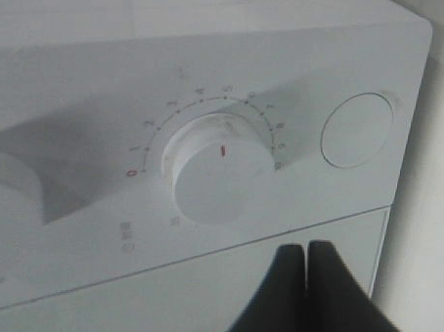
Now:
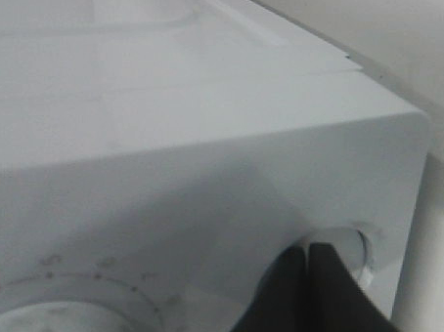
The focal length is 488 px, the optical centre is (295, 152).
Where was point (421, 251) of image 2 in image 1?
[422, 126]
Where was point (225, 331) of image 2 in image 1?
[305, 151]
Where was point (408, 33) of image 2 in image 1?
out of view
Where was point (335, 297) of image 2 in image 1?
on the gripper
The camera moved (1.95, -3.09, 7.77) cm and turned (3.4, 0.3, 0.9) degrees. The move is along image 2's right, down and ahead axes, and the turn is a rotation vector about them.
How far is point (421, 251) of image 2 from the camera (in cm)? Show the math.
Match in image 1: (422, 126)
Lens distortion: small
With the camera's turn undone = (422, 126) rotated by (-3.4, -0.3, -0.9) degrees = (419, 153)
Parallax in y = 153 - 251 = -98 px
Pixels from centre = 153 - 152 = 1 px
Depth = (focal length * move down - pixels from centre * move ahead) / parallax = (488 * (-3.09) - 1 * 7.77) / (-98) = (-1507.92 - 7.77) / (-98) = -1515.69 / (-98) = 15.5 cm
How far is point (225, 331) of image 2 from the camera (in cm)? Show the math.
Match in image 1: (305, 151)
Lens distortion: small
With the camera's turn undone = (305, 151) rotated by (-3.4, -0.3, -0.9) degrees = (303, 180)
Parallax in y = 180 - 331 = -151 px
Pixels from centre = 180 - 152 = 28 px
Depth = (focal length * move down - pixels from centre * move ahead) / parallax = (488 * (-3.09) - 28 * 7.77) / (-151) = (-1507.92 - 217.56) / (-151) = -1725.48 / (-151) = 11.4 cm
